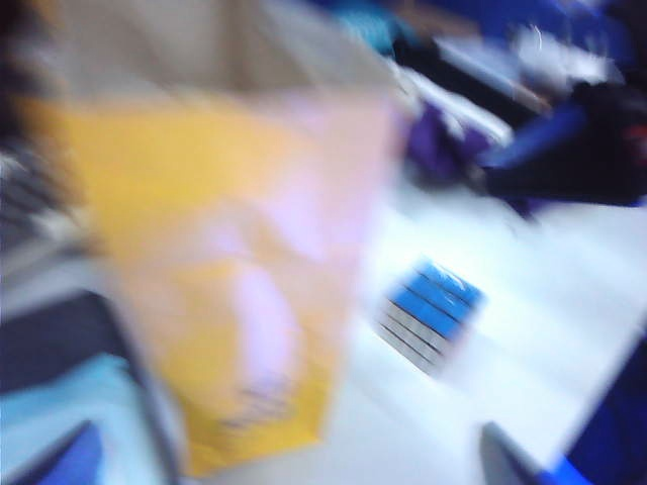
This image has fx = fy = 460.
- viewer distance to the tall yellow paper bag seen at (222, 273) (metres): 0.168
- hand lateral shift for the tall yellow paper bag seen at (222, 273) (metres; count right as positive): -0.032
